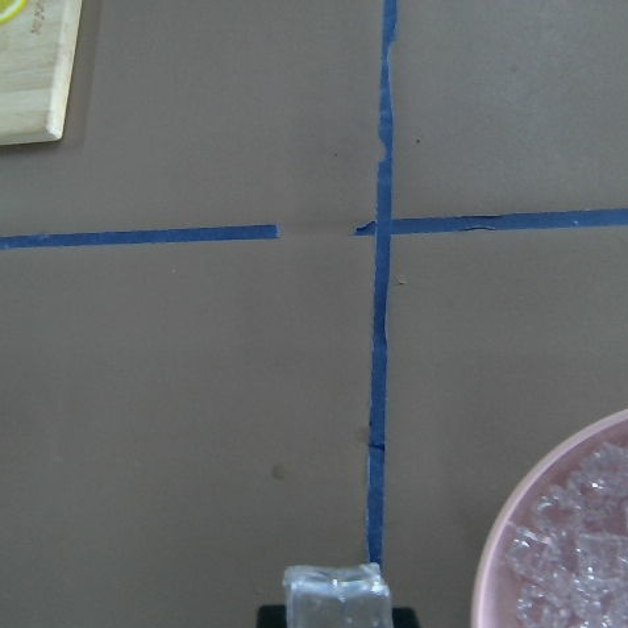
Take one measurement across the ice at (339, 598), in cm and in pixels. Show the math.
Physical span: about 2.4 cm
Opposite edges: (288, 600), (389, 597)
Span in pixels = sqrt((389 - 288)^2 + (600 - 597)^2) = 101 px
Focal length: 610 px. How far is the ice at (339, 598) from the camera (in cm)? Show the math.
Distance = focal length * physical span / span in pixels = 610 * 2.4 / 101 = 14.5 cm
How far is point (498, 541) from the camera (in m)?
0.26
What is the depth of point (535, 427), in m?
0.35
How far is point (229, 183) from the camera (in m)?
0.44
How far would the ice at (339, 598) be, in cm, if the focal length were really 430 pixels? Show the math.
Distance = focal length * physical span / span in pixels = 430 * 2.4 / 101 = 10.2 cm
